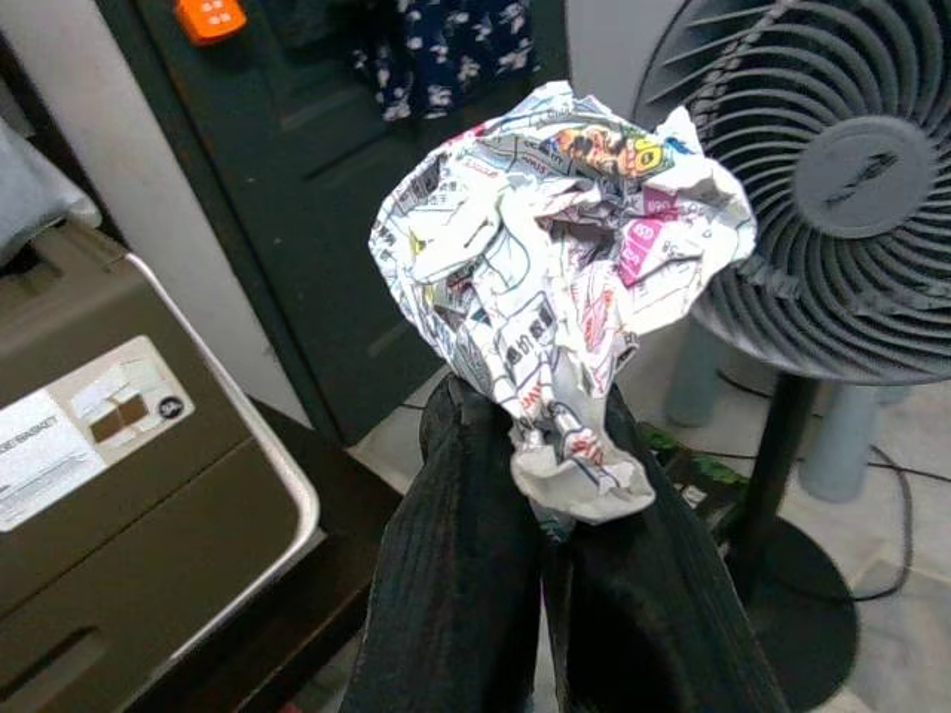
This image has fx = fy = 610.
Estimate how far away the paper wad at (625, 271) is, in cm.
7.9
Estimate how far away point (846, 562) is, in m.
0.812
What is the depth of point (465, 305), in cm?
7.8
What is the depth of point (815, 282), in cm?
36.0
